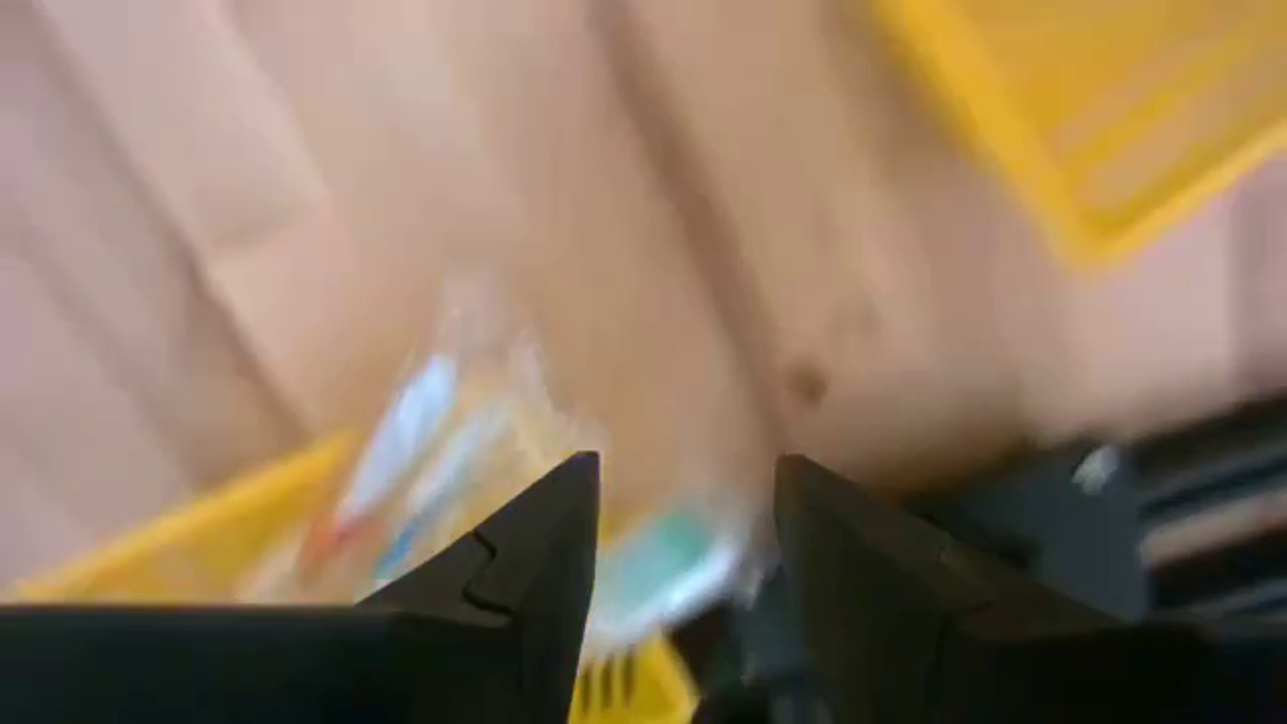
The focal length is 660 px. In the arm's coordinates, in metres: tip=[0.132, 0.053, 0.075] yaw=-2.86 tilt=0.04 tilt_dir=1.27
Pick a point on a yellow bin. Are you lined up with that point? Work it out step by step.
Yellow bin: pixel (1115, 97)
Where the gripper would land: (680, 311)
Gap right in the picture: about 0.107 m
Gap up in the picture: about 0.059 m
Picture right, in the arm's axes = (cos(yaw), sin(yaw)) = (cos(-2.86), sin(-2.86)) = (-0.961, -0.278)
Picture up, in the arm's axes = (-sin(yaw), cos(yaw)) = (0.278, -0.961)
Move = gap right * picture right + gap up * picture up = 0.107 * (-0.961, -0.278) + 0.059 * (0.278, -0.961) = (-0.086, -0.086) m
Target = tip + move = (0.132, 0.053) + (-0.086, -0.086) = (0.046, -0.033) m
Distance to move = sqrt((-0.086)^2 + (-0.086)^2) = 0.122 m
Lined up (within 0.02 m)? 0.122 >= 0.02, so no
